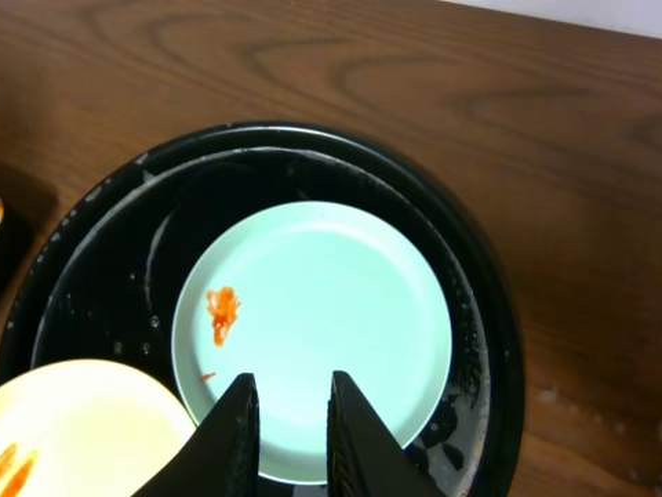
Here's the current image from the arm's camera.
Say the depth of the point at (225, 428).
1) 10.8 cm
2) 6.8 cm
2
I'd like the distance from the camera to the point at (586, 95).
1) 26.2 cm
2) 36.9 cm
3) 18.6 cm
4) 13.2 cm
2
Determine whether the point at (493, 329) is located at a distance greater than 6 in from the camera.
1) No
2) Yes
2
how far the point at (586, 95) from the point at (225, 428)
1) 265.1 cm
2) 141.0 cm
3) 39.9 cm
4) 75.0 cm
3
